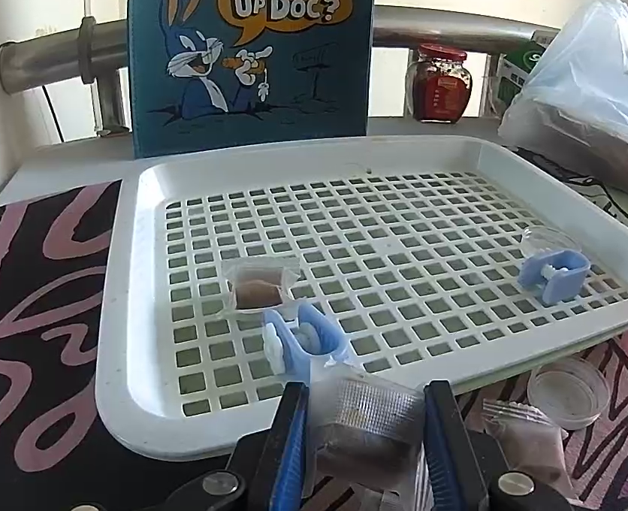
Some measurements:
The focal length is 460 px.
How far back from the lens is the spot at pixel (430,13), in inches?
22.2
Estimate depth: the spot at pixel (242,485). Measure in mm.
77
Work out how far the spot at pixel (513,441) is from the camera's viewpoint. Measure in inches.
6.0
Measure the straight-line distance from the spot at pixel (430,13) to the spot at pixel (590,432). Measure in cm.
57.5
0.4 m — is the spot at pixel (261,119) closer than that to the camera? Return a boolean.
False
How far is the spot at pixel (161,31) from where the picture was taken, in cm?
40.4
